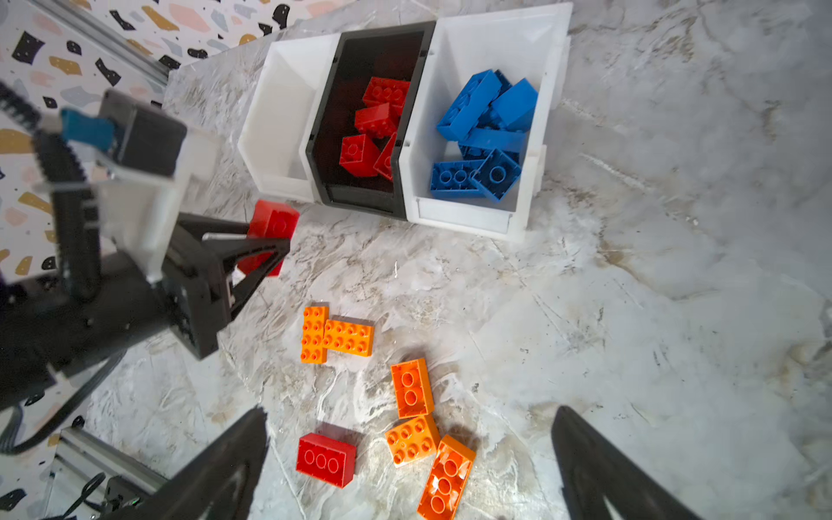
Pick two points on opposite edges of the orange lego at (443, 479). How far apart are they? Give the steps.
Real size ≈ 3.3 cm
Edges: (429, 474), (464, 487)
Size in pixels = sqrt((464 - 429)^2 + (487 - 474)^2) = 37 px
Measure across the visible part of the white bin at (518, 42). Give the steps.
Real size ≈ 12.1 cm
Edges: (417, 95), (546, 125)
Size in pixels = sqrt((546 - 417)^2 + (125 - 95)^2) = 132 px
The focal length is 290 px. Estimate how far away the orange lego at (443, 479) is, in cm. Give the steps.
Distance = focal length * real size / size in pixels = 290 * 3.3 / 37 = 25.9 cm
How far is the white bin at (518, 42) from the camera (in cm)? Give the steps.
Distance = focal length * real size / size in pixels = 290 * 12.1 / 132 = 26.6 cm
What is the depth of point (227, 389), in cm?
41.5
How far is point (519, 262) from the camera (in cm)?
29.0
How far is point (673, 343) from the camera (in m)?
0.233
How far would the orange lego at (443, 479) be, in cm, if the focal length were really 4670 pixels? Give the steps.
Distance = focal length * real size / size in pixels = 4670 * 3.3 / 37 = 416.5 cm
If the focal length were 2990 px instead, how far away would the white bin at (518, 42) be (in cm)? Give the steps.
Distance = focal length * real size / size in pixels = 2990 * 12.1 / 132 = 274.1 cm
